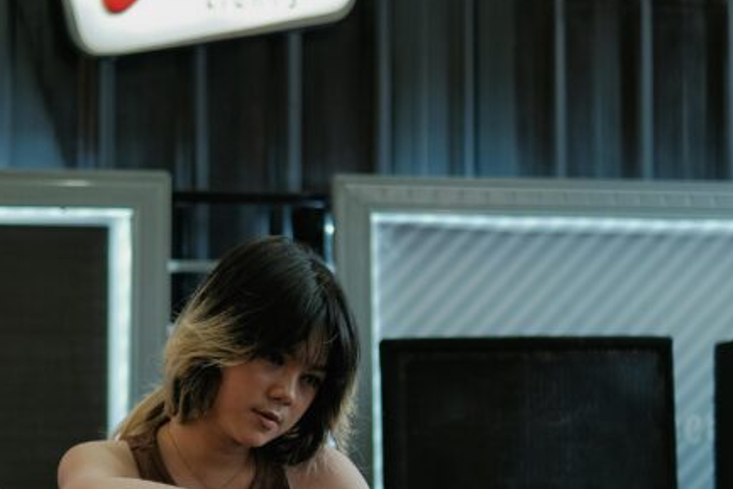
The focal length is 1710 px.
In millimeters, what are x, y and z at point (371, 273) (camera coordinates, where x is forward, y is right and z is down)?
(3281, 9, 55)

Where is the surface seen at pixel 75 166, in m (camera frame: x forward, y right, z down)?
(3.26, -0.56, -0.15)

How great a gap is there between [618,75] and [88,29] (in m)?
1.10

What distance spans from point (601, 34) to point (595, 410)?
1.09m

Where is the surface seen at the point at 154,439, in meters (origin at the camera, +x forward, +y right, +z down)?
(2.07, -0.26, 0.24)

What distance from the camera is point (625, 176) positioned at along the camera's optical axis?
358 cm

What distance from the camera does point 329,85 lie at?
3.43 metres

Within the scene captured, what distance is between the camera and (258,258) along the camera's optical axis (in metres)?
1.95

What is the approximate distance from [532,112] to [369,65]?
1.15ft

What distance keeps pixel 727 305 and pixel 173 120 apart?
115 centimetres

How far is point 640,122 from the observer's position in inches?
142

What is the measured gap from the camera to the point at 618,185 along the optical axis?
3.40 metres

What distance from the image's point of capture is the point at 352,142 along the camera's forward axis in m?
3.43

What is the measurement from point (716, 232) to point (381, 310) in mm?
709

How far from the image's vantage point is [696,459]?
3437mm

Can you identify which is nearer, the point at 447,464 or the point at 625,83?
the point at 447,464

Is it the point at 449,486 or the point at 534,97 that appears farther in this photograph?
the point at 534,97

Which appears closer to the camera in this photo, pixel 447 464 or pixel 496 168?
pixel 447 464

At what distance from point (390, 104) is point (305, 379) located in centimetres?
154

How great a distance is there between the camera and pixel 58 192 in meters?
3.11

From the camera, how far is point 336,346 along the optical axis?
1976mm
